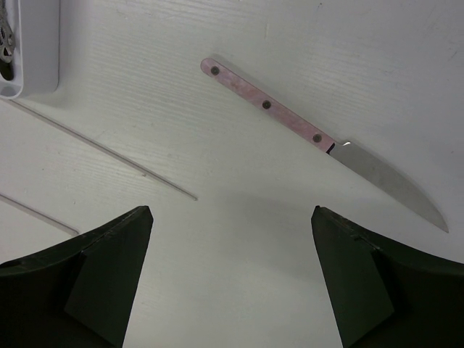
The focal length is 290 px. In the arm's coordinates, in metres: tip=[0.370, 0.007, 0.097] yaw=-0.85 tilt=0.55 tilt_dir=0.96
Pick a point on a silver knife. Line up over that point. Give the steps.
Silver knife: at (346, 152)
Where the gripper would land: (247, 161)
Offset right in the image ≈ 0.077 m
Offset up in the image ≈ 0.011 m
Image right, in the arm's axes = (cos(yaw), sin(yaw)) = (cos(-0.85), sin(-0.85)) = (0.660, -0.751)
Image up, in the arm's axes = (-sin(yaw), cos(yaw)) = (0.751, 0.660)
Move = offset right × image right + offset up × image up = 0.077 × (0.660, -0.751) + 0.011 × (0.751, 0.660) = (0.059, -0.051) m
Target = tip + move = (0.370, 0.007) + (0.059, -0.051) = (0.429, -0.044) m
Distance to move = √(0.059² + (-0.051)²) = 0.078 m
Lined up already (within 0.02 m)? 0.078 ≥ 0.02, so no
